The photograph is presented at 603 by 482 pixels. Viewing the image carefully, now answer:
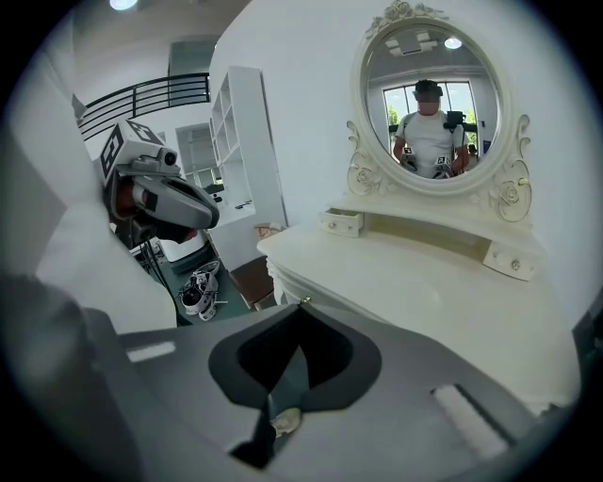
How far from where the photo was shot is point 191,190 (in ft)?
0.482

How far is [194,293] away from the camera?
1.291 m

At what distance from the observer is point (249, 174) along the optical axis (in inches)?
39.14

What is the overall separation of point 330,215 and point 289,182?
660mm

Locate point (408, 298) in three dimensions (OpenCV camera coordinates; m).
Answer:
(0.221, 0.124, 0.242)

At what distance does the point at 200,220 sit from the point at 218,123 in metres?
1.867

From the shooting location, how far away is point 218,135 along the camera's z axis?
1.255 m

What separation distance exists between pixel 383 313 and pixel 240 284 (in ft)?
2.958

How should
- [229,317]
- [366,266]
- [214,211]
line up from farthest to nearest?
[229,317]
[366,266]
[214,211]

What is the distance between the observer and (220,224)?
3.312ft

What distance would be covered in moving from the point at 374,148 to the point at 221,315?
1.667 metres

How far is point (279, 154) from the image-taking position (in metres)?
1.026

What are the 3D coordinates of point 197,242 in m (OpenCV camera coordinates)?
(-1.746, 0.051, 2.072)

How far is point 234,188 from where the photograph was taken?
1.575 metres

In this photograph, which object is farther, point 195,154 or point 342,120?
point 195,154

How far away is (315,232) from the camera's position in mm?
603

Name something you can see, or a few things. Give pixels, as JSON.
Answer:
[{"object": "small brass knob", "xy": [304, 300]}]

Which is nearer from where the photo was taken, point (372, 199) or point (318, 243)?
point (318, 243)
